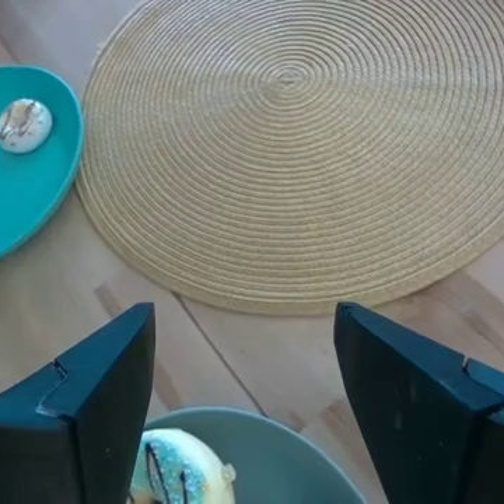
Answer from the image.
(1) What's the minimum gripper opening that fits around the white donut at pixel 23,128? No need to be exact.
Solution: Approximately 5cm.
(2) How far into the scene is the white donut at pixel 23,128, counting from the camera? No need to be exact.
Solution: Approximately 38cm.
